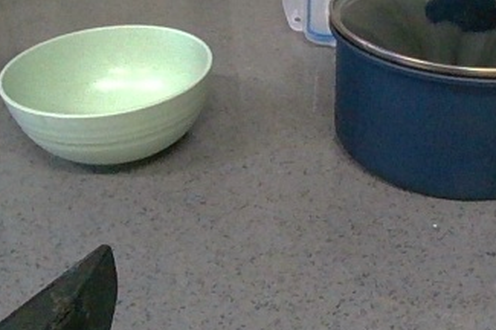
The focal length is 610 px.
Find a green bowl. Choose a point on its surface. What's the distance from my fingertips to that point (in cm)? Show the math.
Where the fingertips would meet: pixel (352, 263), depth ≈ 10.0 cm
Green bowl: pixel (112, 95), depth ≈ 44.0 cm
Forward = object depth − fingertip depth = 44.0 − 10.0 = 34.0 cm
Right of the fingertips ≈ -14.7 cm
Down from the fingertips ≈ -4.5 cm
Distance = √(forward² + right² + down²) = √(34.0² + (-14.7)² + (-4.5)²) = 37.3 cm
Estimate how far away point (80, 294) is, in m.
0.085
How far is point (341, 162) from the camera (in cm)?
38.8
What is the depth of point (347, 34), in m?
0.346
